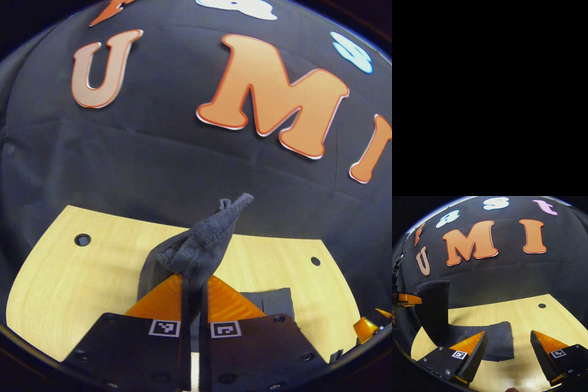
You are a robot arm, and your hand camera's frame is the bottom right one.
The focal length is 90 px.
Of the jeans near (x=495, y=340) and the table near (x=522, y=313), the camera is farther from the table.
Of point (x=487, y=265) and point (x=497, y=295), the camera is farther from point (x=497, y=295).
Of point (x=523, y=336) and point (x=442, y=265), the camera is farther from point (x=442, y=265).
